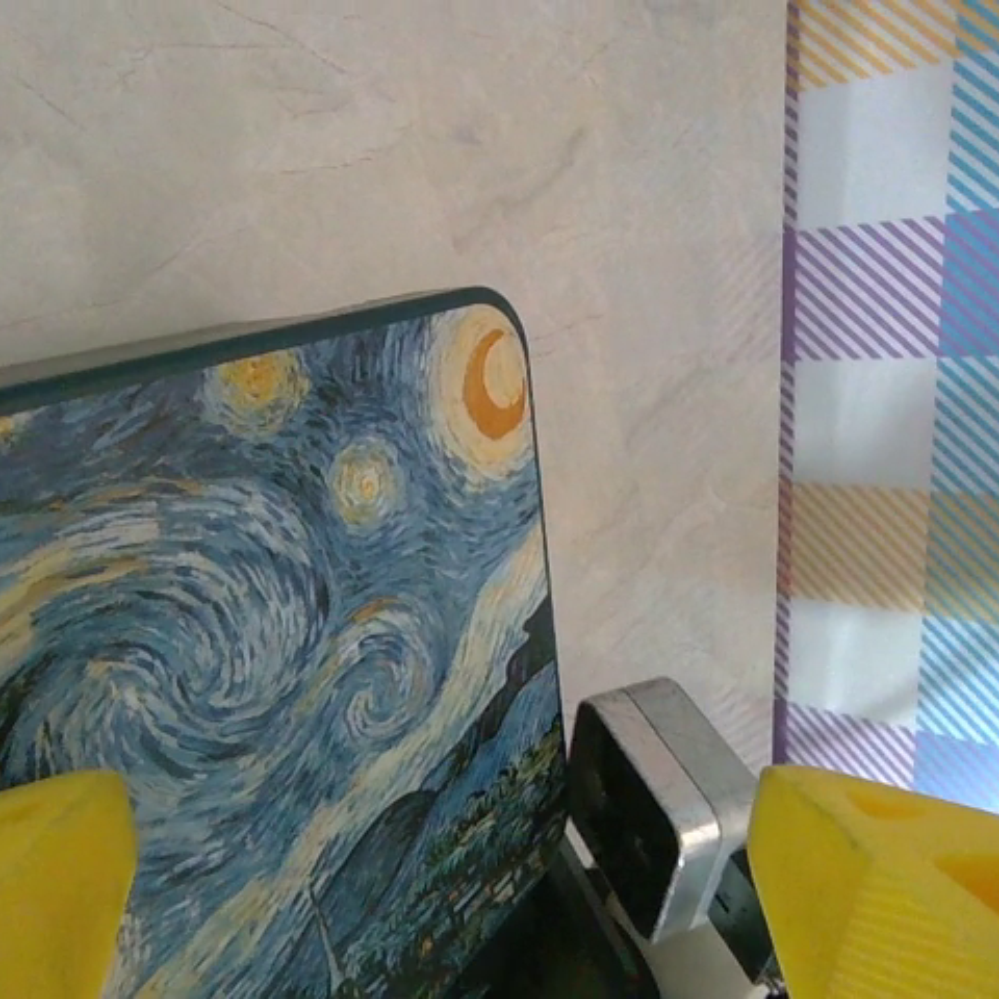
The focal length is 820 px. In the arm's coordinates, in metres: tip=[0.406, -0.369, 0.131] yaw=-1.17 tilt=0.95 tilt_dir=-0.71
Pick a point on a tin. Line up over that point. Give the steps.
Tin: at (194, 604)
Where the gripper would land: (249, 744)
Gap right in the image ≈ -0.008 m
Gap up in the image ≈ 0.022 m
Image right, in the arm's axes = (cos(yaw), sin(yaw)) = (cos(-1.17), sin(-1.17)) = (0.390, -0.921)
Image up, in the arm's axes = (-sin(yaw), cos(yaw)) = (0.921, 0.390)
Move = gap right * image right + gap up * image up = -0.008 * (0.390, -0.921) + 0.022 * (0.921, 0.390) = (0.017, 0.016) m
Goal = tip + move = (0.406, -0.369) + (0.017, 0.016) = (0.423, -0.353) m
Distance to move = sqrt(0.017^2 + 0.016^2) = 0.023 m
Lined up already (within 0.02 m)? 0.023 >= 0.02, so no
